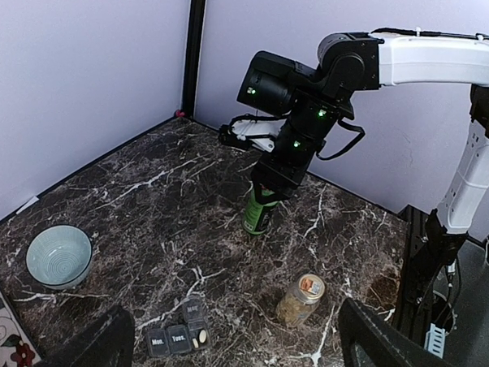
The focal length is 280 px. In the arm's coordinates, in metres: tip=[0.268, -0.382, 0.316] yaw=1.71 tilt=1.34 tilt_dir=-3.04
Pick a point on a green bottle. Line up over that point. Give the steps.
Green bottle: pixel (258, 214)
Going straight down, the gripper lands: below the image
Gap right in the image: about 0.080 m
Gap up in the image: about 0.297 m
Image right, in the arm's axes = (cos(yaw), sin(yaw)) = (cos(1.71), sin(1.71)) = (-0.139, 0.990)
Image up, in the arm's axes = (-sin(yaw), cos(yaw)) = (-0.990, -0.139)
Move = gap right * image right + gap up * image up = 0.080 * (-0.139, 0.990) + 0.297 * (-0.990, -0.139) = (-0.305, 0.038) m
New position = tip + move = (0.268, -0.382) + (-0.305, 0.038) = (-0.037, -0.344) m
Distance to move = sqrt((-0.305)^2 + 0.038^2) = 0.307 m
Lined up already (within 0.02 m)? 0.307 >= 0.02, so no
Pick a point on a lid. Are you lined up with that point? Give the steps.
Lid: pixel (311, 285)
Going straight down, the gripper lands: below the image
Gap right in the image: about 0.133 m
Gap up in the image: about 0.138 m
Image right, in the arm's axes = (cos(yaw), sin(yaw)) = (cos(1.71), sin(1.71)) = (-0.139, 0.990)
Image up, in the arm's axes = (-sin(yaw), cos(yaw)) = (-0.990, -0.139)
Move = gap right * image right + gap up * image up = 0.133 * (-0.139, 0.990) + 0.138 * (-0.990, -0.139) = (-0.155, 0.112) m
New position = tip + move = (0.268, -0.382) + (-0.155, 0.112) = (0.113, -0.270) m
Distance to move = sqrt((-0.155)^2 + 0.112^2) = 0.191 m
Lined up (within 0.02 m)? 0.191 >= 0.02, so no
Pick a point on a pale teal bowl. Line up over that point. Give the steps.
Pale teal bowl: pixel (58, 259)
Going straight down, the gripper lands: below the image
Gap right in the image: about -0.243 m
Gap up in the image: about 0.172 m
Image right, in the arm's axes = (cos(yaw), sin(yaw)) = (cos(1.71), sin(1.71)) = (-0.139, 0.990)
Image up, in the arm's axes = (-sin(yaw), cos(yaw)) = (-0.990, -0.139)
Move = gap right * image right + gap up * image up = -0.243 * (-0.139, 0.990) + 0.172 * (-0.990, -0.139) = (-0.137, -0.264) m
New position = tip + move = (0.268, -0.382) + (-0.137, -0.264) = (0.131, -0.646) m
Distance to move = sqrt((-0.137)^2 + (-0.264)^2) = 0.297 m
Lined up already (within 0.02 m)? 0.297 >= 0.02, so no
